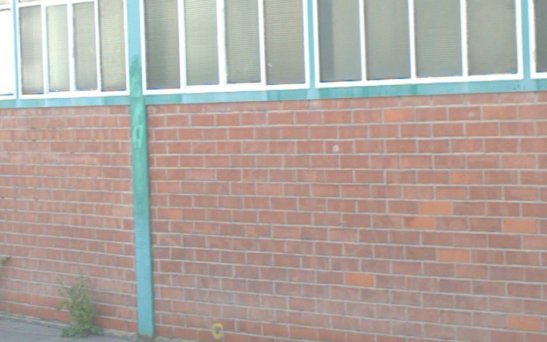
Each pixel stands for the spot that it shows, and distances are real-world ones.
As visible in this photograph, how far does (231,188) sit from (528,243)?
243 centimetres

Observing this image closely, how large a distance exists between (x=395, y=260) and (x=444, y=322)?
18.9 inches

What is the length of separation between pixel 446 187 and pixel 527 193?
0.57 meters

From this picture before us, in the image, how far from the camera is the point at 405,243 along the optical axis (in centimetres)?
1118

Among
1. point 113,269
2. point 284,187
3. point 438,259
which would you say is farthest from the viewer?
point 113,269

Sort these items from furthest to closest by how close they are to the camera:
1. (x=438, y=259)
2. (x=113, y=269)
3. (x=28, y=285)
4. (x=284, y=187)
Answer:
(x=28, y=285) → (x=113, y=269) → (x=284, y=187) → (x=438, y=259)

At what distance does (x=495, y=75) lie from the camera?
11.0 m

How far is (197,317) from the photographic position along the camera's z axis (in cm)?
1268

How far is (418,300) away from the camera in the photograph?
11126 millimetres

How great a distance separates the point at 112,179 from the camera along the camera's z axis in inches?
529

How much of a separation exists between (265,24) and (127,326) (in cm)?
215

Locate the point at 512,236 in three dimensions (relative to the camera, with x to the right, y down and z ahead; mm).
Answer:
(1234, 337, 10567)

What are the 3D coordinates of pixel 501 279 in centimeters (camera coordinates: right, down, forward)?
(118, 56, 1060)

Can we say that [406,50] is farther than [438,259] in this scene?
Yes

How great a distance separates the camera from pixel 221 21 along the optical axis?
44.9 feet

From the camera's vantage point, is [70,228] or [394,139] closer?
[394,139]

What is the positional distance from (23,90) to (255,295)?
4.51m

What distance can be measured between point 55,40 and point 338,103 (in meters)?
3.41

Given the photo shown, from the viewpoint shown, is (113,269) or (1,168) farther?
(1,168)

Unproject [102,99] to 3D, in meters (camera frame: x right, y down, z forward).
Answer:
(-1.13, -0.47, 13.45)

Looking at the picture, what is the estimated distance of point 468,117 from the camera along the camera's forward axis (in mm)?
10782

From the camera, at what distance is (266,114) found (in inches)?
475

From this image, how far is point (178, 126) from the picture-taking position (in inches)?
500
